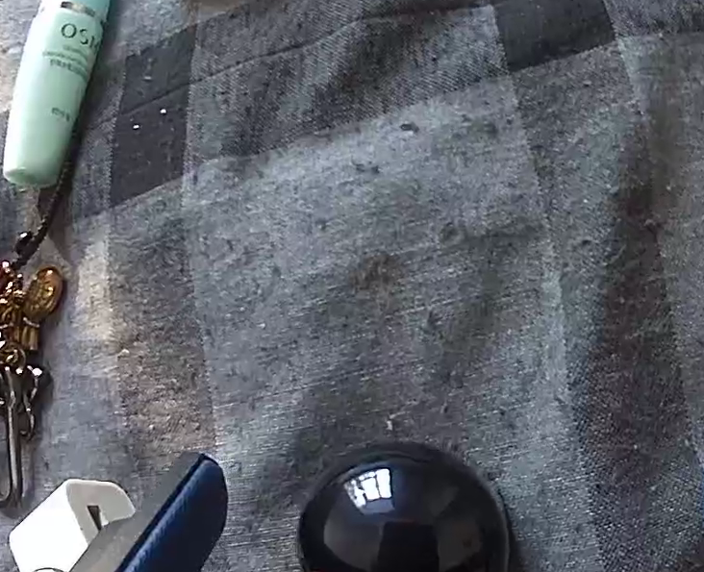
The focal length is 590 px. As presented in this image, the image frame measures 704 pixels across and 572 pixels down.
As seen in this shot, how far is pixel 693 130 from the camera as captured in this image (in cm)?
11.8

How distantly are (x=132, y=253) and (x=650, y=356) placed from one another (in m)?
0.132

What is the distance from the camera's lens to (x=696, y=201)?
0.379ft

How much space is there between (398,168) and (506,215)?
28 mm

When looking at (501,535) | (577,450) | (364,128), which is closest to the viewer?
(501,535)

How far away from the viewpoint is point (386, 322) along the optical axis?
13.1 cm

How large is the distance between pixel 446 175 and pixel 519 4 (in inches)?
2.07

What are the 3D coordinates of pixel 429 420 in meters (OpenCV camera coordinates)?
(0.016, 0.029, 0.125)

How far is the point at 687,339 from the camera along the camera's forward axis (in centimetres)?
11.2

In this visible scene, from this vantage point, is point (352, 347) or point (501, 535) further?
point (352, 347)

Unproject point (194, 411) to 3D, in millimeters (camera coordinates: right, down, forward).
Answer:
(-40, 31, 141)

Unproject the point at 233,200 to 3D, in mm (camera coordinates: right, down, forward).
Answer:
(-30, -21, 147)

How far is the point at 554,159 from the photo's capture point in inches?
4.99

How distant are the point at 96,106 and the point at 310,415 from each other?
0.119 metres

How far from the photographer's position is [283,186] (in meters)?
0.144

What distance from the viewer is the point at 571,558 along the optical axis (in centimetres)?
10.9

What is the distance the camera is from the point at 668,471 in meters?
0.107

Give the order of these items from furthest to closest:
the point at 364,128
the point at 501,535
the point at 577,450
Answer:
1. the point at 364,128
2. the point at 577,450
3. the point at 501,535

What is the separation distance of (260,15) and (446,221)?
8.5cm

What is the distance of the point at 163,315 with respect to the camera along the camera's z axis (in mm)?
148

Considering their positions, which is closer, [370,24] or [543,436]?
[543,436]
